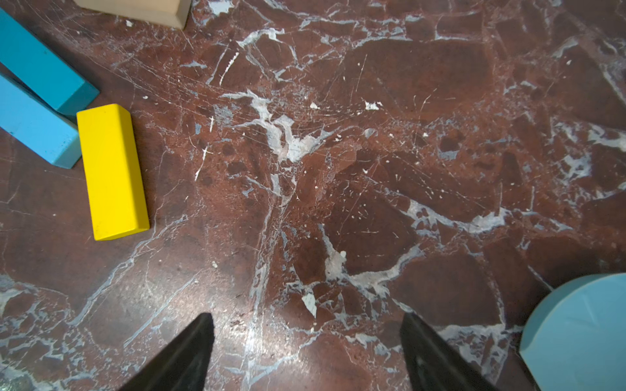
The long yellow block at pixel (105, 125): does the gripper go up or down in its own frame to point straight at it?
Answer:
Up
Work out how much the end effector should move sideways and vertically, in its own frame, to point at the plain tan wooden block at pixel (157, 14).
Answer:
Left 130 millimetres; up 134 millimetres
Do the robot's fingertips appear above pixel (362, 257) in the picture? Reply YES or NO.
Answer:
NO
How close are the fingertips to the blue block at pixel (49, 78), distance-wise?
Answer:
246 millimetres
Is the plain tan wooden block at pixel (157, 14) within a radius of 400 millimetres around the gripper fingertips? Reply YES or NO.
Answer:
YES
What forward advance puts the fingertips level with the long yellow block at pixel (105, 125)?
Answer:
104 millimetres
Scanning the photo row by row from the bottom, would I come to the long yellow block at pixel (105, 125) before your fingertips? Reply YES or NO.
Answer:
NO
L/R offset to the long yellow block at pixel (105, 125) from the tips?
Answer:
Left 151 millimetres
